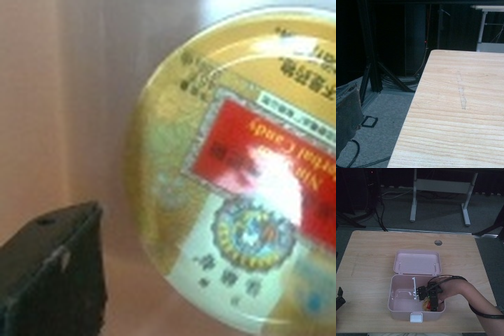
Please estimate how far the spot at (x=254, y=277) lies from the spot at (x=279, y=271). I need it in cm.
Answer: 0.6 cm
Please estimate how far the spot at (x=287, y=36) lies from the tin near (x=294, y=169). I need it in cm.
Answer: 2.6 cm
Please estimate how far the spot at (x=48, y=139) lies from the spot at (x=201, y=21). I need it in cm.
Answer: 5.1 cm
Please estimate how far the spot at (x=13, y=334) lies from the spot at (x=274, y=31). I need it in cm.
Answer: 7.1 cm
